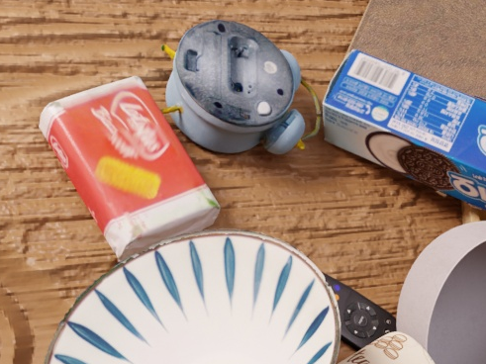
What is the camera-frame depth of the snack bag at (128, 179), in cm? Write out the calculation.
Edge pixels: (81, 91), (171, 238)
Actual span across the line of sight ≈ 11.6 cm
Span in pixels = √((171 − 81)² + (238 − 91)²) = 172 px
Focal length ≈ 910 px
Depth = focal length × actual span ÷ span in pixels = 910 × 11.6 ÷ 172 = 61.4 cm
